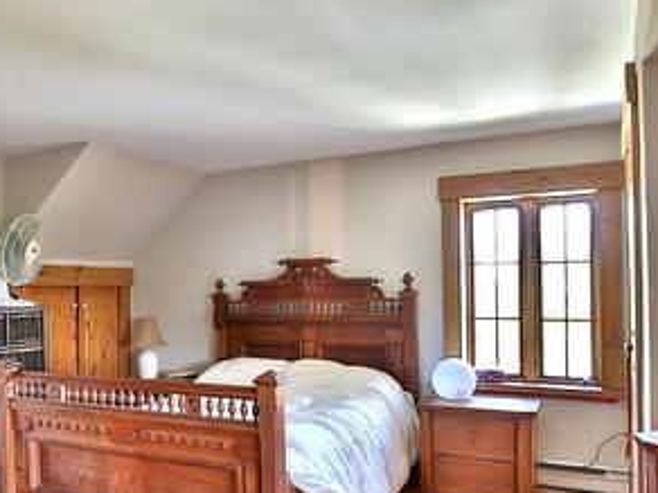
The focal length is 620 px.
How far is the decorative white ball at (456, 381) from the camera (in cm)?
384.2
